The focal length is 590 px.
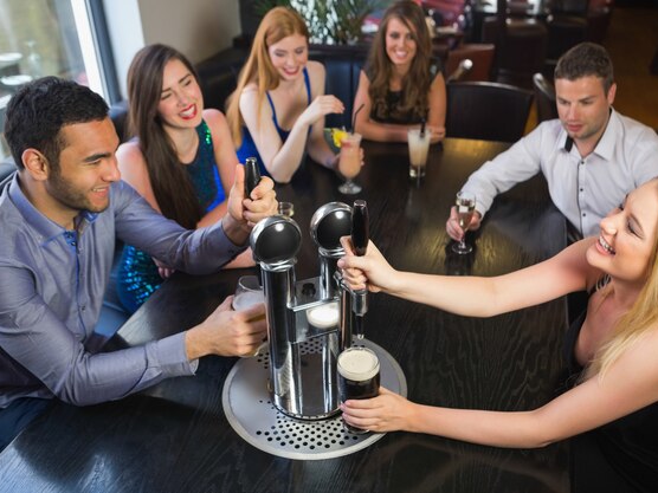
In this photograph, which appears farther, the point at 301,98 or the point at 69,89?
the point at 301,98

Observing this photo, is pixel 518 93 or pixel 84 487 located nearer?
pixel 84 487

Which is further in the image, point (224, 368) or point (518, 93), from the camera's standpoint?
point (518, 93)

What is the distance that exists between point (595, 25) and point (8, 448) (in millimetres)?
7296

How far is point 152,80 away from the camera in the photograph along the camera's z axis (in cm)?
198

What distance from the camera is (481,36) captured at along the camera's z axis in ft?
20.3

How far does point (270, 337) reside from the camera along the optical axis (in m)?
1.09

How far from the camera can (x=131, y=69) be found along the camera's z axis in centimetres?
202

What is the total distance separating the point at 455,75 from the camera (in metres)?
4.19

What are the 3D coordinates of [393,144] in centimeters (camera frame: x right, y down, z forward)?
(28, -45, 260)

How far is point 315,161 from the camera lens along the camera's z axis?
8.04 ft

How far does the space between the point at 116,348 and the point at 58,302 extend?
0.27 m

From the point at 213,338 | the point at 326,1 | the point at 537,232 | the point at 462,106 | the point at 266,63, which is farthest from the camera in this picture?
the point at 326,1

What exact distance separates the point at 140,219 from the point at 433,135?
132 cm

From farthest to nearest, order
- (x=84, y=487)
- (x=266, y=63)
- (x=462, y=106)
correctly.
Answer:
(x=462, y=106), (x=266, y=63), (x=84, y=487)

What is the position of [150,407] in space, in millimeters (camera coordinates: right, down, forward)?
(-350, 316, 1169)

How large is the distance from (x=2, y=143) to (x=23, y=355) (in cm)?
217

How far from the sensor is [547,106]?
2.98 metres

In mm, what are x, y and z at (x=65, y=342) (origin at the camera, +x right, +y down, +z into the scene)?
(-552, 201, 1252)

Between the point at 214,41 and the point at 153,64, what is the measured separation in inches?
96.8

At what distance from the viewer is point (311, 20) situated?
441 centimetres

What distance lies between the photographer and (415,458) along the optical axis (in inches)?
41.1

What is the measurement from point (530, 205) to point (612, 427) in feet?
2.99
